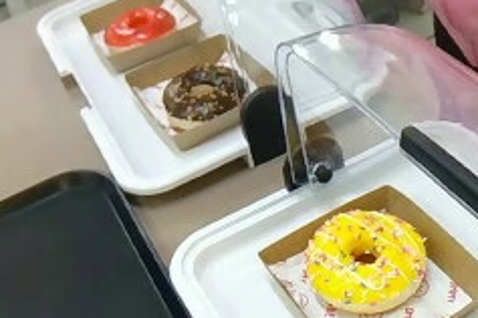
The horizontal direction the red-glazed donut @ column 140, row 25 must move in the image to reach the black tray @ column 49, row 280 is left.
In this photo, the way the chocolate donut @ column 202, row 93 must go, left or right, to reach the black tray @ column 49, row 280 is left.
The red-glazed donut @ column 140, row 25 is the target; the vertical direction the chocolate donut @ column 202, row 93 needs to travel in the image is up.
